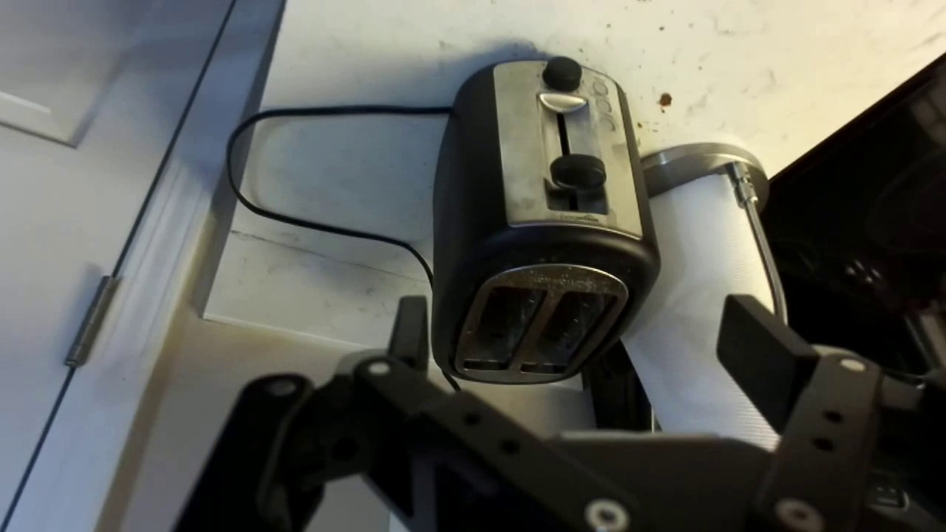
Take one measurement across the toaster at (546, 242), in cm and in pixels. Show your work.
Physical span ≈ 26.6 cm
Endpoints: (546, 60), (546, 382)
Span in pixels = 382 - 60 = 322 px
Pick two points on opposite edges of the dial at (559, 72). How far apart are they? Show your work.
Physical span ≈ 2.7 cm
Endpoints: (545, 68), (580, 80)
Span in pixels = √((580 - 545)² + (80 - 68)²) = 37 px
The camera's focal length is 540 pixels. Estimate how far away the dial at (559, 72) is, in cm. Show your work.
Depth = focal length · physical span / span in pixels = 540 · 2.7 / 37 = 39.4 cm
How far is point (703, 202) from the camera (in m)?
0.508
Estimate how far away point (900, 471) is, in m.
0.119
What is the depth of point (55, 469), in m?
0.457
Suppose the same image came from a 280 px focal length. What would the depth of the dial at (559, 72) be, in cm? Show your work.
Depth = focal length · physical span / span in pixels = 280 · 2.7 / 37 = 20.4 cm
